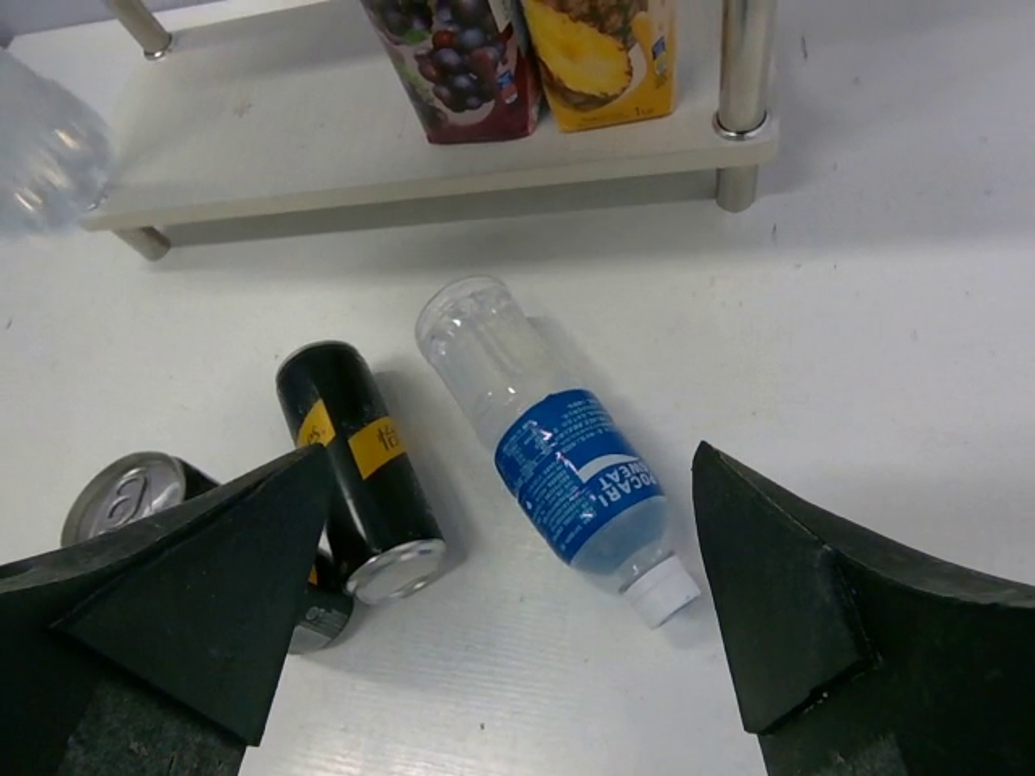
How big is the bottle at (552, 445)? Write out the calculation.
Real size ≈ 21.2 cm
Edge pixels: (438, 294), (677, 610)
Size in pixels = √((677 - 438)² + (610 - 294)²) = 396 px
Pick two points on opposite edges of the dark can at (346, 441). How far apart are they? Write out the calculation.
Real size ≈ 15.2 cm
Edge pixels: (310, 347), (406, 594)
Size in pixels = √((406 - 310)² + (594 - 347)²) = 265 px
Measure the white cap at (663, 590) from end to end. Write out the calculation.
Real size ≈ 2.8 cm
Edge pixels: (637, 611), (686, 574)
Size in pixels = √((686 - 637)² + (611 - 574)²) = 61 px
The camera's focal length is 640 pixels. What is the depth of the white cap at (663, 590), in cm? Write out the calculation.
Distance from the camera = focal length × real size / size in pixels = 640 × 2.8 / 61 = 29.4 cm
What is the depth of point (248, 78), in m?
0.486
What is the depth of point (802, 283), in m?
0.377
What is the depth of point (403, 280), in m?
0.451
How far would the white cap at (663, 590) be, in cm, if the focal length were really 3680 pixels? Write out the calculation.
Distance from the camera = focal length × real size / size in pixels = 3680 × 2.8 / 61 = 168.9 cm
